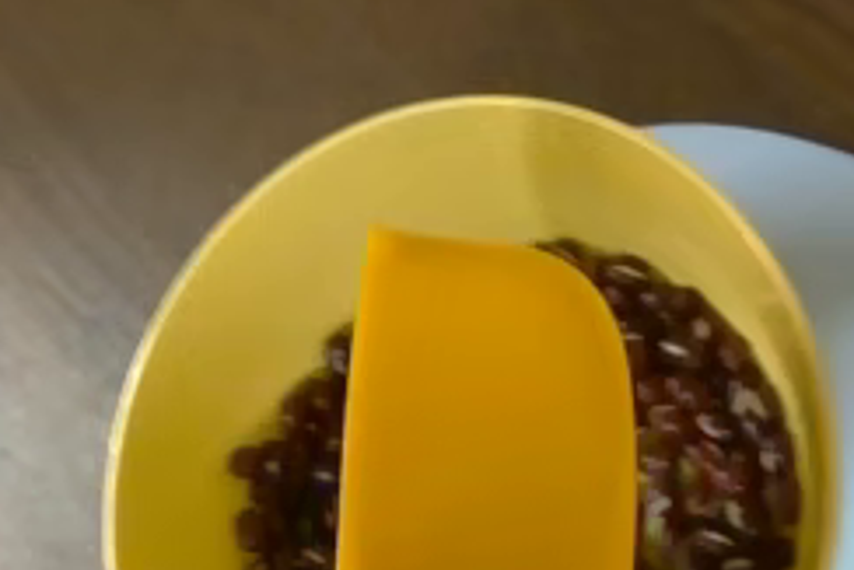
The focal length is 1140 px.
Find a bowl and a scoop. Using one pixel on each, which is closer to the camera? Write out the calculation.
Bowl: at (481, 166), depth ≈ 18.9 cm
Scoop: at (488, 403), depth ≈ 11.2 cm
Depths: 11.2 < 18.9
Closer to the camera: scoop
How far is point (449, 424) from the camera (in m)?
0.11
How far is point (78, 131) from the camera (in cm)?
34.5
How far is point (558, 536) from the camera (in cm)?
11.0
